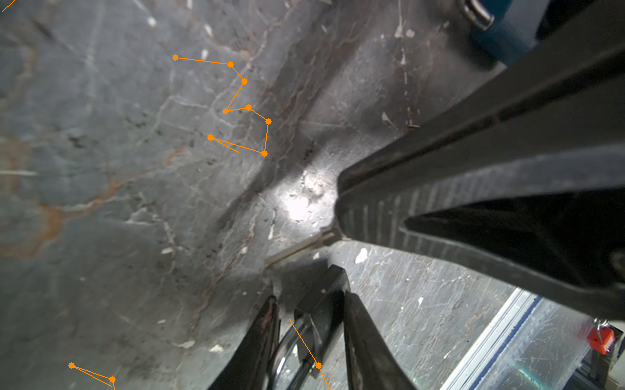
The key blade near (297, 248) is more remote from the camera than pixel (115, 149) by 34 mm.
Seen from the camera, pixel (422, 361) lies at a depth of 176 mm.
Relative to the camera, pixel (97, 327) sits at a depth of 72 mm.
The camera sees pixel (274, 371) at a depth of 75 mm.
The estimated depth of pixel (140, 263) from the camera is 72 mm.
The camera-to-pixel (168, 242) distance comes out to 73 mm.
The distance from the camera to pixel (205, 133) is 69 mm.
